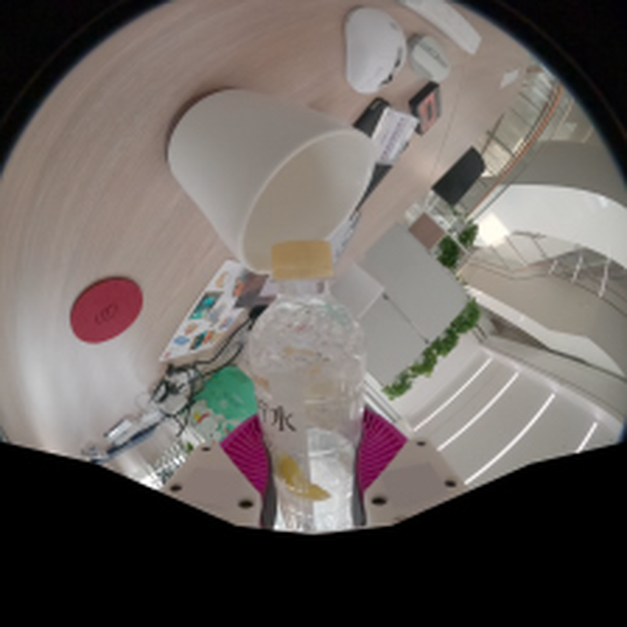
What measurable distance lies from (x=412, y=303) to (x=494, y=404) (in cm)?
509.1

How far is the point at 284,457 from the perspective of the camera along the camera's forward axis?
10.4 cm

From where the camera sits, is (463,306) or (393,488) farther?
(463,306)

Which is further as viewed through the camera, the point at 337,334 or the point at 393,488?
the point at 337,334

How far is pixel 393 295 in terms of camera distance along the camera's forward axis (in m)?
2.806

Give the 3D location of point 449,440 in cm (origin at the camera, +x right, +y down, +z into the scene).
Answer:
(382.0, 362.5, 539.0)

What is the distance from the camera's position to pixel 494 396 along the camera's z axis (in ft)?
16.840

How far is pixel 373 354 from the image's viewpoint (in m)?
2.898

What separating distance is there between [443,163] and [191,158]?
88.6 centimetres

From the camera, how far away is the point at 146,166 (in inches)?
4.38

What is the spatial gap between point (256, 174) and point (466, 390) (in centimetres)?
816.5

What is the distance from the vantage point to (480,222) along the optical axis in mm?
4049

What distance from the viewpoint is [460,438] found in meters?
5.146

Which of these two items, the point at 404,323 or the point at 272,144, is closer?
the point at 272,144

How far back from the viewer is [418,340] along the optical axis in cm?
276.2

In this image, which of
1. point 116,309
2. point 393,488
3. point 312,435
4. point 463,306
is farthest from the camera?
point 463,306

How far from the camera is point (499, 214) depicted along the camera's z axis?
331.1cm

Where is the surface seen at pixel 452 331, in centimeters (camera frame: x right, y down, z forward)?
(176.6, 24.9, 276.8)

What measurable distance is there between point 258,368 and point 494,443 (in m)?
6.995

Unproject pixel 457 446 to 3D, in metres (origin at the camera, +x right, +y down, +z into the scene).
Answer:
(3.916, 3.652, 5.019)

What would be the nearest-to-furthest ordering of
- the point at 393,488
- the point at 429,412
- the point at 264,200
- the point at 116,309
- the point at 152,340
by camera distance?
the point at 393,488 < the point at 264,200 < the point at 116,309 < the point at 152,340 < the point at 429,412

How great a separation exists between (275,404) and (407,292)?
2905 mm

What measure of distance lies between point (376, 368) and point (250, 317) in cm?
265.3
